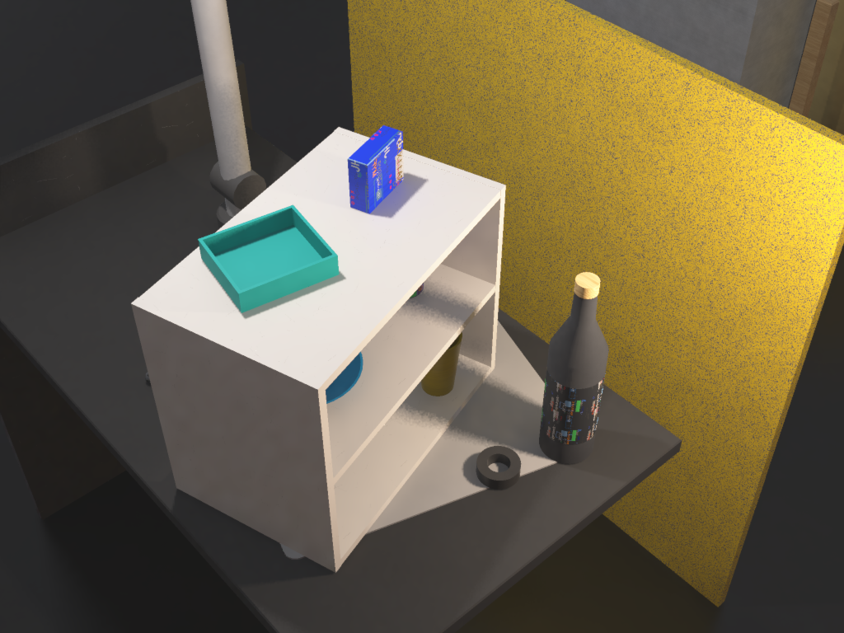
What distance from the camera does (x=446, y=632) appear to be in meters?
1.341

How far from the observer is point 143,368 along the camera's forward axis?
1655 millimetres

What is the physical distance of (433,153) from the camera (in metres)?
2.180

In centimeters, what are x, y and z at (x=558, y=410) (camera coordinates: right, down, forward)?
(17.9, 12.3, 145.2)

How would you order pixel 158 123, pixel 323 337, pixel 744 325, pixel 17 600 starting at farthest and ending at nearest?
pixel 17 600, pixel 158 123, pixel 744 325, pixel 323 337

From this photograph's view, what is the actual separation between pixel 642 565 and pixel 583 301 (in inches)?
41.60

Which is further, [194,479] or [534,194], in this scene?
[534,194]

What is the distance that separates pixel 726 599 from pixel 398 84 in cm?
119.6

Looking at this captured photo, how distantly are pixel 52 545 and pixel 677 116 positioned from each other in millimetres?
1504

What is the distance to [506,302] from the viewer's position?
222.9 cm

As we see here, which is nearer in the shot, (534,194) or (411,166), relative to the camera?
(411,166)

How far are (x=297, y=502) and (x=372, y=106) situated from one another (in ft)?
3.761

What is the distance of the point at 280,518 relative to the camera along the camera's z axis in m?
1.381

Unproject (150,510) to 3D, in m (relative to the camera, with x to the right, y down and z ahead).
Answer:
(-0.572, 0.409, 2.331)

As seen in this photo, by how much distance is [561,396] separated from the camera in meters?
1.432

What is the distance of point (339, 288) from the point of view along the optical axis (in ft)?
4.188

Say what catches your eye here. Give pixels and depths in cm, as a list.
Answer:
- tray [268,258]: 131.2 cm

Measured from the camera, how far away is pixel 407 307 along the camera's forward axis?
1.491 m
